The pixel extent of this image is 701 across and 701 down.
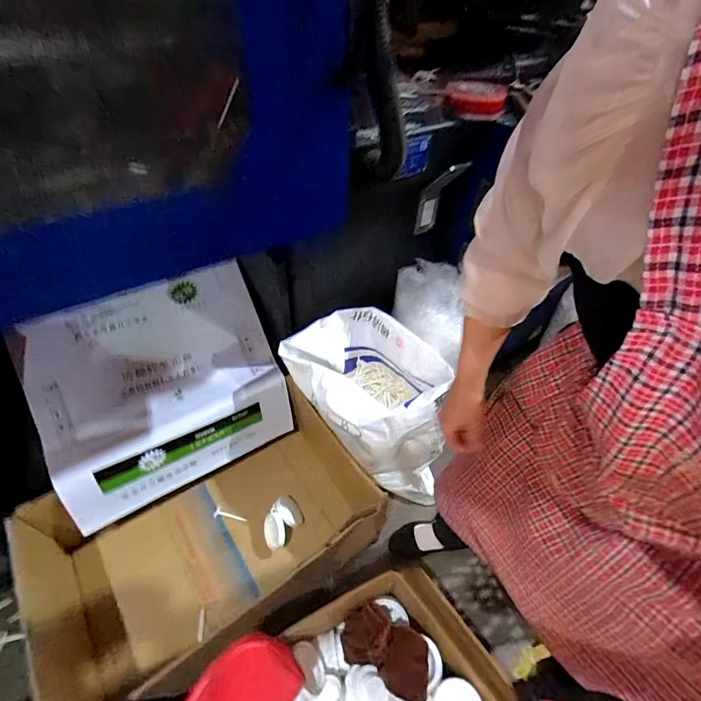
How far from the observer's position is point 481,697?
0.635 metres

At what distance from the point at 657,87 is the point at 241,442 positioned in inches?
44.02

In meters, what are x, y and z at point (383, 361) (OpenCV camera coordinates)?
(0.097, 0.032, 1.145)

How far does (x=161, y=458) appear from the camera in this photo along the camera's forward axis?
97.0cm

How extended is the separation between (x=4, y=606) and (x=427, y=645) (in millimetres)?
972

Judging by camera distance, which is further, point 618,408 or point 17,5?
point 17,5

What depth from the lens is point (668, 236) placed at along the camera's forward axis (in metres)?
0.195

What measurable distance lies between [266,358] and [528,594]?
2.670ft

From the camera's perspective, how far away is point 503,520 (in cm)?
61.9

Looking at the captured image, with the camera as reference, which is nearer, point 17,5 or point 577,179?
point 577,179

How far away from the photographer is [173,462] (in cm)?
100.3

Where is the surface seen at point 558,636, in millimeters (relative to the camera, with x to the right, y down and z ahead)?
(304, 419, 565)

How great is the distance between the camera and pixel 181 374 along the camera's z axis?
1.031m

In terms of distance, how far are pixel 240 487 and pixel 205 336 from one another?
452 mm

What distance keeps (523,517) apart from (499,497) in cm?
4.9

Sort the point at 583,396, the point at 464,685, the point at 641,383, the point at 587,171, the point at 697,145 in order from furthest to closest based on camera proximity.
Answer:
the point at 464,685 → the point at 583,396 → the point at 641,383 → the point at 587,171 → the point at 697,145

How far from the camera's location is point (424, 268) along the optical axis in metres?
1.152

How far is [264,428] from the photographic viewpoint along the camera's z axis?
1.145 meters

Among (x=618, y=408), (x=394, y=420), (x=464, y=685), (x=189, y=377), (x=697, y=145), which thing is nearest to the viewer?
(x=697, y=145)

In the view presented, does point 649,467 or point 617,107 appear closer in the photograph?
point 617,107

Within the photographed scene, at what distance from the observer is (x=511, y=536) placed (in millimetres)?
603

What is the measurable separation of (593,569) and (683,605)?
87mm

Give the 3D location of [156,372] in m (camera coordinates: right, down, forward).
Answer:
(-0.512, 0.058, 1.006)
